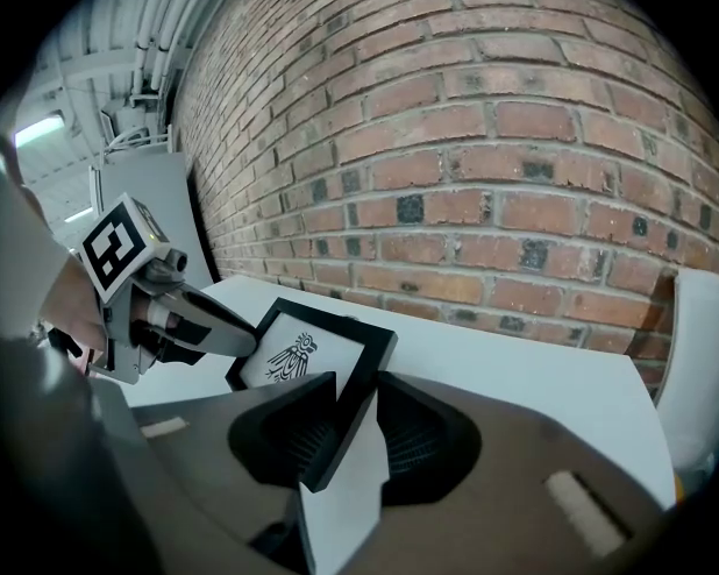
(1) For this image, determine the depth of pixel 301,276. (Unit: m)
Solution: 0.458m
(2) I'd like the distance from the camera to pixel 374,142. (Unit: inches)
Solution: 8.9in
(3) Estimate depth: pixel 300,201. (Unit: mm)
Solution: 356mm
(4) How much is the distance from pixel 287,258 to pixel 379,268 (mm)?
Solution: 281mm
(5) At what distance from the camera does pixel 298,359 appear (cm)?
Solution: 13.3cm
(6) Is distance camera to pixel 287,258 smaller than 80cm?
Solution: yes
